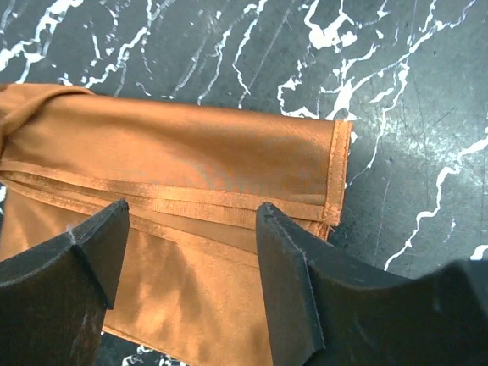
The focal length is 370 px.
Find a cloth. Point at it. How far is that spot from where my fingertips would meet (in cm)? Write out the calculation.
Where the fingertips would meet: pixel (188, 210), depth ~ 14.9 cm
Cloth: pixel (81, 149), depth ~ 25.7 cm
Ahead = object depth - fingertip depth = 25.7 - 14.9 = 10.8 cm
Right of the fingertips ~ -8.1 cm
Down from the fingertips ~ -2.9 cm
Distance = sqrt(ahead**2 + right**2 + down**2) = sqrt(10.8**2 + (-8.1)**2 + (-2.9)**2) = 13.8 cm
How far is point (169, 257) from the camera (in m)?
0.234
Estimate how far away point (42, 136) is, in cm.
26.6
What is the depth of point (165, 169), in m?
0.236
